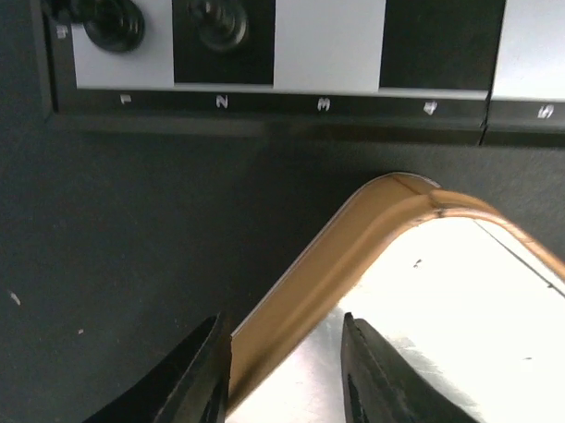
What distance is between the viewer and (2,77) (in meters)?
0.134

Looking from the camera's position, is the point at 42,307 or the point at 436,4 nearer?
the point at 436,4

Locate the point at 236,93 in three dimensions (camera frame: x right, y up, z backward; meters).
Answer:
(-0.014, 0.036, -0.112)

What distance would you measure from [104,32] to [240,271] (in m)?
0.091

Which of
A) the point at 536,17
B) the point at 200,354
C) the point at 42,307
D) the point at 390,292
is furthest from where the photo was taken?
the point at 42,307

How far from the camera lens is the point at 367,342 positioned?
77mm

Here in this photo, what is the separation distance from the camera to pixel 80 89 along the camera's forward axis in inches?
4.60

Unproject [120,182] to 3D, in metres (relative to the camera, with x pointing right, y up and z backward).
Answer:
(-0.062, 0.011, -0.138)

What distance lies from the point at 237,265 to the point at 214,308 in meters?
0.022

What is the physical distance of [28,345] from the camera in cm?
16.1

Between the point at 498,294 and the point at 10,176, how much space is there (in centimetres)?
19.1

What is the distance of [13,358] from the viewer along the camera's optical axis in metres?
0.163

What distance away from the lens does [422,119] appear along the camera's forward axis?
0.356ft

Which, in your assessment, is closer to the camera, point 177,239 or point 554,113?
point 554,113

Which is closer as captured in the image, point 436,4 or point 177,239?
point 436,4

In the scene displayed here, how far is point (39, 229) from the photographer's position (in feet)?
0.482

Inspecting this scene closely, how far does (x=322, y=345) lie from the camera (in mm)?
141

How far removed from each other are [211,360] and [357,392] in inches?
1.33

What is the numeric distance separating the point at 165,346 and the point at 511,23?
0.167m

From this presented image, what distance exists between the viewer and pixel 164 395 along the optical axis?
57 millimetres

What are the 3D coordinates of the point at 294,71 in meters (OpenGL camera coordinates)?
(0.004, 0.042, -0.109)

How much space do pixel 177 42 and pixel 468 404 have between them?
16.9cm

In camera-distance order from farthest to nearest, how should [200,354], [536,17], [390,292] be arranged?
[390,292] → [536,17] → [200,354]
